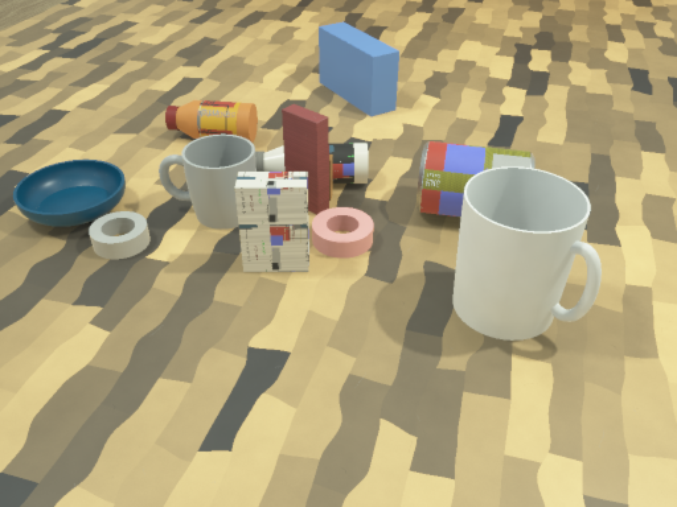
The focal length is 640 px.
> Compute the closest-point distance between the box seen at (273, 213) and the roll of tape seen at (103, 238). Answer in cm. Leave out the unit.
10
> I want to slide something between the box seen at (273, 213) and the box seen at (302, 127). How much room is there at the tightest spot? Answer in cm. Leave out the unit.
7
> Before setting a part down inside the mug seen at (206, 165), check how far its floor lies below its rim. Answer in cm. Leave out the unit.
7
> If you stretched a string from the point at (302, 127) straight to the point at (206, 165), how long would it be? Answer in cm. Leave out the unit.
12
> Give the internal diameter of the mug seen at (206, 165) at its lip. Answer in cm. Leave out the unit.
7
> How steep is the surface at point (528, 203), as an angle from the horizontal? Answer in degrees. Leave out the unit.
88
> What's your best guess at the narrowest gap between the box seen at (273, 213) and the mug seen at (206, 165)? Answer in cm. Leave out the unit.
4
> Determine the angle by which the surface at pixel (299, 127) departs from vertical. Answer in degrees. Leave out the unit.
0
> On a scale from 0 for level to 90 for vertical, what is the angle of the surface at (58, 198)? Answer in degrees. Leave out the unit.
1
